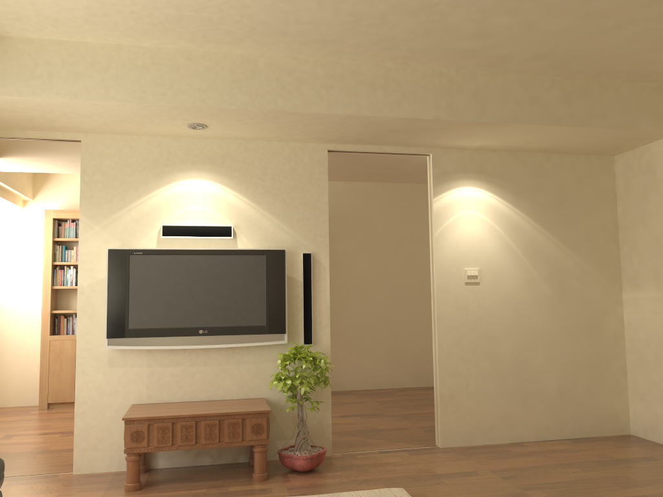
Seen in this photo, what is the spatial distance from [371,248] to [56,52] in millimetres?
5276

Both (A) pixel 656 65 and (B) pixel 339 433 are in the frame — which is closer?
(A) pixel 656 65

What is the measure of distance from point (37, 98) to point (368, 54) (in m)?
2.23

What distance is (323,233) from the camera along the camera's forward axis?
4.83 m

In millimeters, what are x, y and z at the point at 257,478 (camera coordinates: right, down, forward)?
(-522, 1622, 4047)

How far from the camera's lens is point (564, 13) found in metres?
3.52

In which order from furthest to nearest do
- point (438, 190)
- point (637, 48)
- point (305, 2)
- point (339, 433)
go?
point (339, 433), point (438, 190), point (637, 48), point (305, 2)

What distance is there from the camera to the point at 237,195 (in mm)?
4714

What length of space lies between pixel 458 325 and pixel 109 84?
11.0ft

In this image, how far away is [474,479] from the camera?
4.03m

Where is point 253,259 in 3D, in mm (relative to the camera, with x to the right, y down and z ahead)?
(-622, 90, 4578)

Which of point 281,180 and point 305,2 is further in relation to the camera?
point 281,180

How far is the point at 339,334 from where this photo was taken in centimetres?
808

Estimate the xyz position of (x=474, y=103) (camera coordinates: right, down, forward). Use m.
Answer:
(1.09, -1.10, 4.37)

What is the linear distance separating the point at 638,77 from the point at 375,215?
4.27m

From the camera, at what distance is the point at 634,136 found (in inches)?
190

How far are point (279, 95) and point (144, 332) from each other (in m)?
2.04

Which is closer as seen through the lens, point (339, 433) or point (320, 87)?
point (320, 87)

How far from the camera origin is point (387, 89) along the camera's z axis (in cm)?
423

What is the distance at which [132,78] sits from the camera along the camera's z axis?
385cm

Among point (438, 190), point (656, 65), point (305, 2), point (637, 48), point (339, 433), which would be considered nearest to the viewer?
point (305, 2)

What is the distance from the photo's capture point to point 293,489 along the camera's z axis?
3868 mm

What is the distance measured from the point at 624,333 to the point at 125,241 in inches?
177
